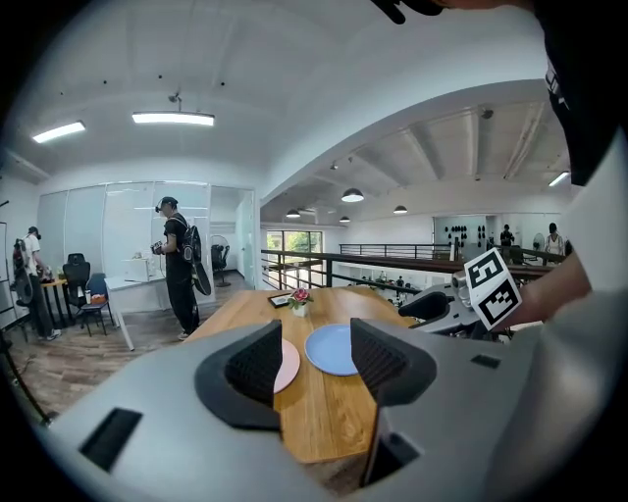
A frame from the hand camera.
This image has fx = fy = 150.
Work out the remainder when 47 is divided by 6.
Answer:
The remainder is 5.
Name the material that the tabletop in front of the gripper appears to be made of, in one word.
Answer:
Wood
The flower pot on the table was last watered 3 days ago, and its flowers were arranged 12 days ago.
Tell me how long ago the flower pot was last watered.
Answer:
The flower pot was last watered 3 days ago.
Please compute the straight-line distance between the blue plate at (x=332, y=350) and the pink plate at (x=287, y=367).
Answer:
0.16 meters or so.
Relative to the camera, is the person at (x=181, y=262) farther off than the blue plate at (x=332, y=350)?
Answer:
yes
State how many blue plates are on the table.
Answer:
One blue plate
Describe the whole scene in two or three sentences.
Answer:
A gripper with dark ridged fingers reaches over a table set with plates and a small pot of flowers. Behind it is a bright, open room with white walls, desks, chairs and a black railing. A few people are standing around in the background.
